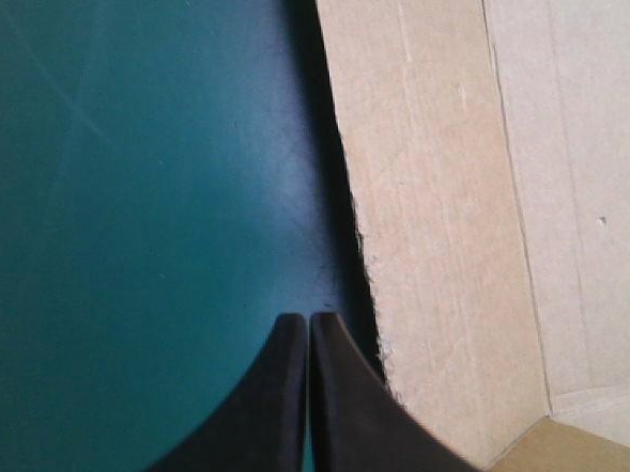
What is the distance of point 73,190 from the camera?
230mm

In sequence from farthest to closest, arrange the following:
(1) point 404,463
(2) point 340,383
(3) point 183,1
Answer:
(3) point 183,1
(2) point 340,383
(1) point 404,463

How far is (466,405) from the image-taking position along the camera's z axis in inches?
10.33

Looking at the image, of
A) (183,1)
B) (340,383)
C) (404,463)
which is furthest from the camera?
(183,1)

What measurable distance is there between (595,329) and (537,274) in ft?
0.138

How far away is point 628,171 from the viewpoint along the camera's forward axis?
10.39 inches

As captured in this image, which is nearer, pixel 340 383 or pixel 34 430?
pixel 340 383

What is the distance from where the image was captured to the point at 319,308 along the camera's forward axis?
251 mm

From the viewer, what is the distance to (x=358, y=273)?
25.1 centimetres

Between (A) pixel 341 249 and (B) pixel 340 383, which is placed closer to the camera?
(B) pixel 340 383

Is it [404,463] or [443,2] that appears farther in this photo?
[443,2]

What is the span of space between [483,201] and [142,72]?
0.551ft

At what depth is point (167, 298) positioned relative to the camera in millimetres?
241

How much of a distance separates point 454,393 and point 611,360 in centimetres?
8.6

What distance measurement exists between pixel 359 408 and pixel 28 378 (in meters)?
0.208

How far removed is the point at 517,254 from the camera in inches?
10.28

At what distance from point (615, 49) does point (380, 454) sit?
0.260m

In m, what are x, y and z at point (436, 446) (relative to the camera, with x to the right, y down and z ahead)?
(0.016, 0.027, 0.071)

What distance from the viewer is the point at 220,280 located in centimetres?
24.3

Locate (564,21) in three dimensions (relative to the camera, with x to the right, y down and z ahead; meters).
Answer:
(0.118, -0.102, 0.251)

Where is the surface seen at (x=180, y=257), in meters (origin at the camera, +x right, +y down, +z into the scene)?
(-0.061, 0.010, 0.239)

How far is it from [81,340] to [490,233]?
19.5cm

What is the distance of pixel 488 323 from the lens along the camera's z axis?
0.263m
